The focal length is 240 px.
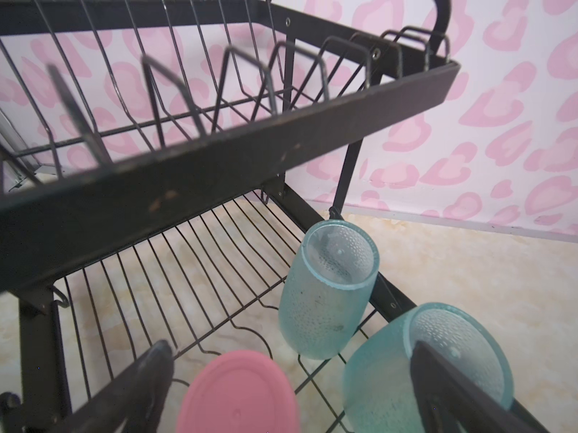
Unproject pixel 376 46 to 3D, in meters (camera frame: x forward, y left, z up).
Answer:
(0.156, -0.056, 0.103)

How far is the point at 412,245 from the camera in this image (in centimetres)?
37.0

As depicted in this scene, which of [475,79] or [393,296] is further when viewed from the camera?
[475,79]

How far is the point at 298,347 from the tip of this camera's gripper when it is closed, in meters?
0.152

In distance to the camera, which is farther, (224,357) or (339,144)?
(224,357)

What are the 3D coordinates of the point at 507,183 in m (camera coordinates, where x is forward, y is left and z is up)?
(0.385, -0.347, 0.049)

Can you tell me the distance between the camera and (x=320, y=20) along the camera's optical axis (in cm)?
18.5

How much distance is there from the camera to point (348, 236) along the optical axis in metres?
0.187

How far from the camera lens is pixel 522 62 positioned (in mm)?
280

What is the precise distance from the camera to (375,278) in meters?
0.168

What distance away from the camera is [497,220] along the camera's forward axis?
434mm

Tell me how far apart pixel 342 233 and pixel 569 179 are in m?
0.431

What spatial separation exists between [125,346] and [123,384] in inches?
8.34

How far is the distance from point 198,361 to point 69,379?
11.4 cm

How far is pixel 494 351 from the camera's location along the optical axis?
0.460ft

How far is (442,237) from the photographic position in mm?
386

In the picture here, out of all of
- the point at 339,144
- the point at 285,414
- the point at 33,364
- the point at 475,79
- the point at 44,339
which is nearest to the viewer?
the point at 339,144

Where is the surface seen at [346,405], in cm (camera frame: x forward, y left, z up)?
(20.6, -4.9, -15.1)

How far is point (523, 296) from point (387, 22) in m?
0.373

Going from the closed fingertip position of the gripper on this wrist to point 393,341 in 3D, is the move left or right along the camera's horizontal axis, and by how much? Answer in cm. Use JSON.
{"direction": "right", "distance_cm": 6.6}

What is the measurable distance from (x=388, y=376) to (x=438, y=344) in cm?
3.7

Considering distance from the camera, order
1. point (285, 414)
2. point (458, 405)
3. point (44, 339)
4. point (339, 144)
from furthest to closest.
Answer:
point (44, 339), point (285, 414), point (339, 144), point (458, 405)

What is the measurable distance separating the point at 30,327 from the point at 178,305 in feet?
0.373

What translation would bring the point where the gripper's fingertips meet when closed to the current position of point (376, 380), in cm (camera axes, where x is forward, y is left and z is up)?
(6.9, -6.0, -5.2)

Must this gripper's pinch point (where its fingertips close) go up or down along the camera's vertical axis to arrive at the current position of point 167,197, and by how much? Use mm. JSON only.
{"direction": "up", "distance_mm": 55}

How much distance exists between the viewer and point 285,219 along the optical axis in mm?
362
